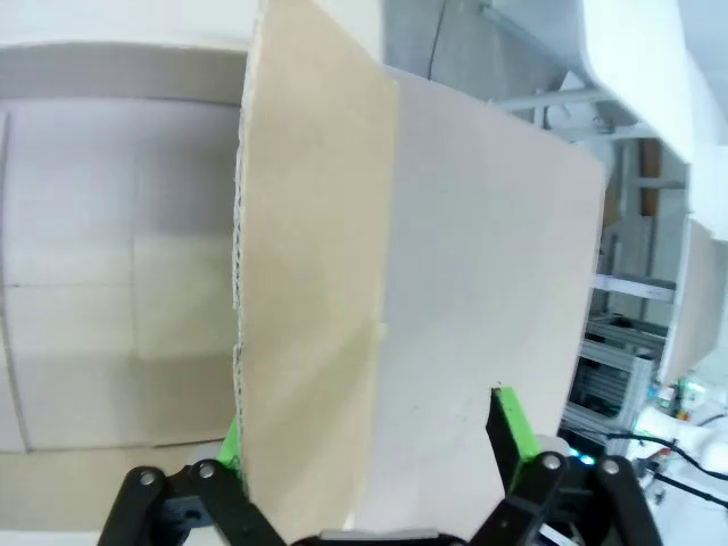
1. Which is closest to the camera between the surface at x=675, y=476 and the surface at x=510, y=138?
The surface at x=510, y=138
2. What is the Euclidean distance between the surface at x=193, y=355 and the surface at x=675, y=476? Round it.
224 centimetres
3. How far back from the surface at x=34, y=121 is the surface at x=468, y=67 along the optical axis? Round it.
114 centimetres
4. Estimate how far from the lens the surface at x=115, y=403 is. Round it.
25 centimetres
